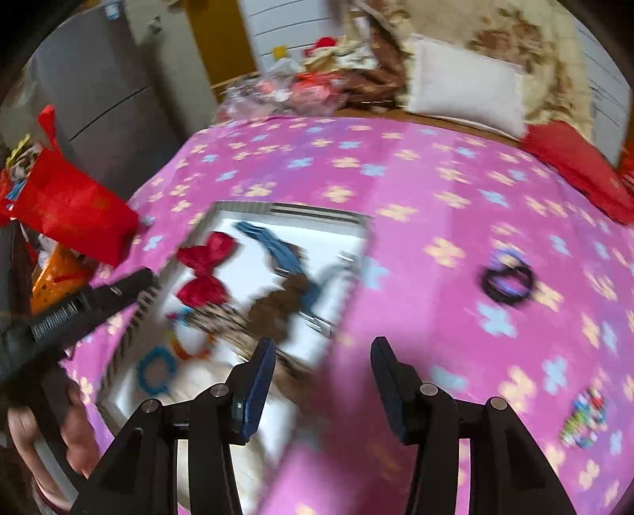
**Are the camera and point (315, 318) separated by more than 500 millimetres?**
No.

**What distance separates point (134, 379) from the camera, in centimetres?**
About 21.4 centimetres.

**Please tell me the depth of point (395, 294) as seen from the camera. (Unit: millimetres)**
About 231 millimetres.

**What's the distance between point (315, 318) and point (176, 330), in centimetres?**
About 16.6 centimetres.

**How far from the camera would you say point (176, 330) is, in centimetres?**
About 24.5 centimetres.

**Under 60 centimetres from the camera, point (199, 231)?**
Yes.

